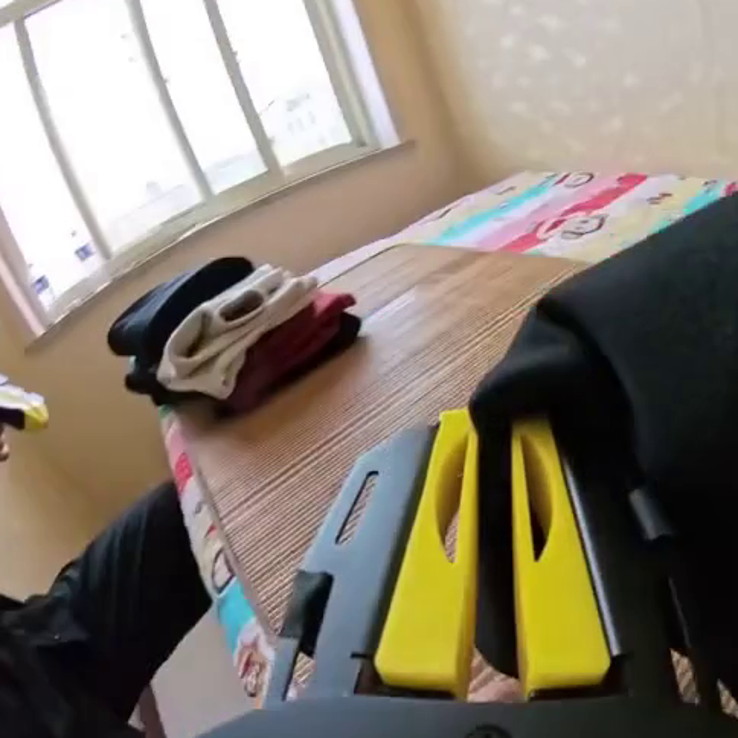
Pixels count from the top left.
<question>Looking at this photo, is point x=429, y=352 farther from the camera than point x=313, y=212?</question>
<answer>no</answer>
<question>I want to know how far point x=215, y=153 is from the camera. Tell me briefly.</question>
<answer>It's about 2.05 meters away.</answer>
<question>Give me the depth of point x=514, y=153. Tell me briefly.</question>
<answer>Around 1.99 meters.</answer>
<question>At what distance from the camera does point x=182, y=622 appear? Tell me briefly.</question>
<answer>Depth: 0.67 meters.</answer>
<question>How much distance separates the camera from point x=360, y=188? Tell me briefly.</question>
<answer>Somewhere near 2.30 meters.</answer>
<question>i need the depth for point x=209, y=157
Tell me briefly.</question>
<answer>2.05 meters, roughly.</answer>
